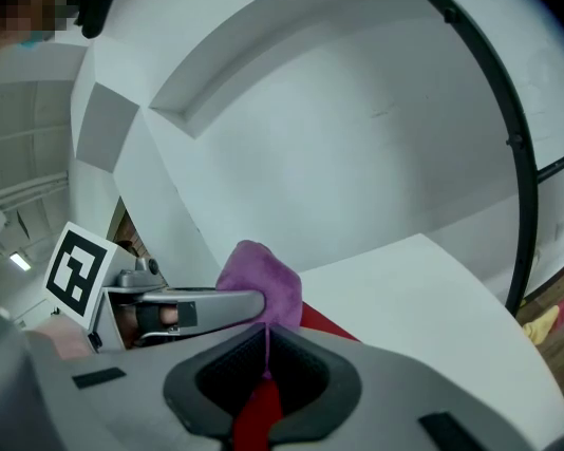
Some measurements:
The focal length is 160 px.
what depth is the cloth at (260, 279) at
148 millimetres
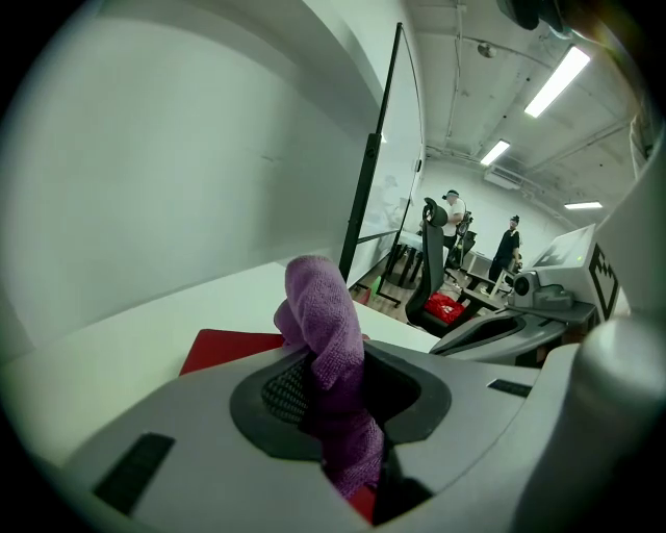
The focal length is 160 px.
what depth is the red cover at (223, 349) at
102 millimetres
